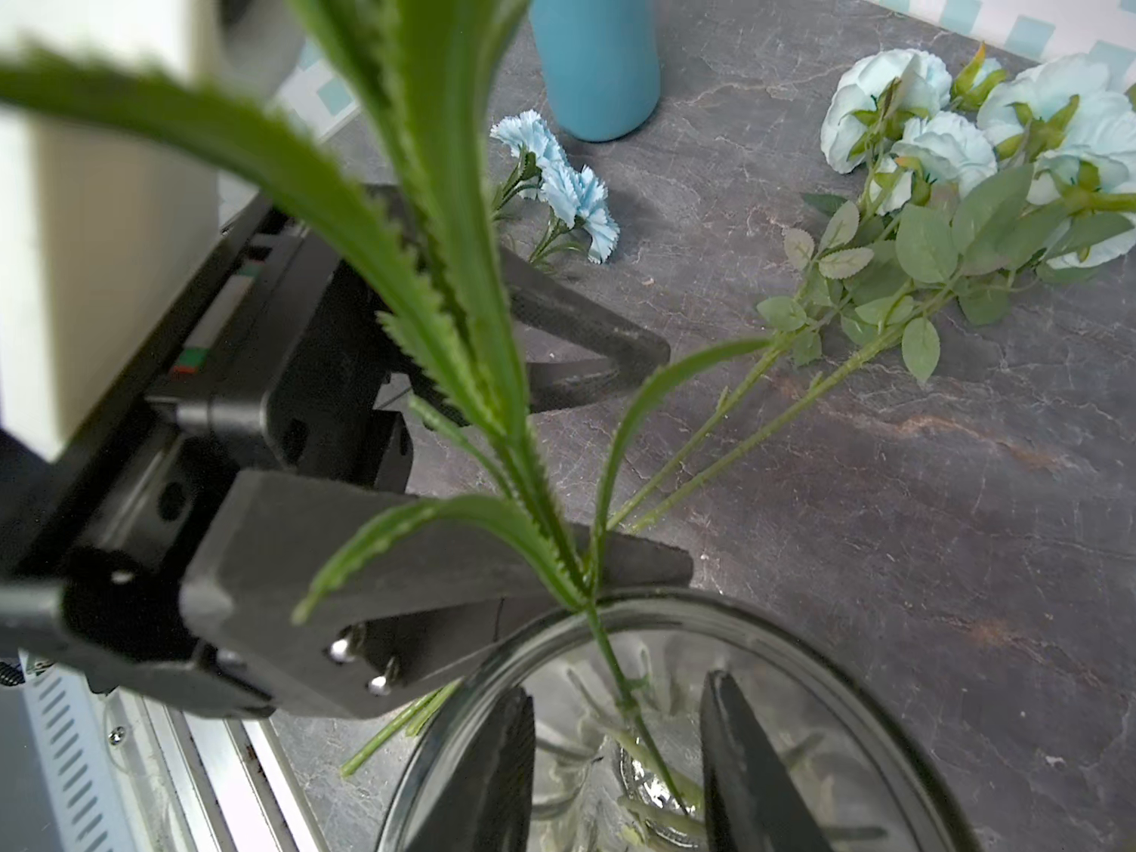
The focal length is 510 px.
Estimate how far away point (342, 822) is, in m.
0.287
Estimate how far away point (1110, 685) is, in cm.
25.1
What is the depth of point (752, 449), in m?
0.327
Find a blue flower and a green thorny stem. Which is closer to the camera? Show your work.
Blue flower: at (572, 189), depth ≈ 36.7 cm
Green thorny stem: at (890, 337), depth ≈ 29.8 cm
Comparison: 29.8 < 36.7
Closer to the camera: green thorny stem
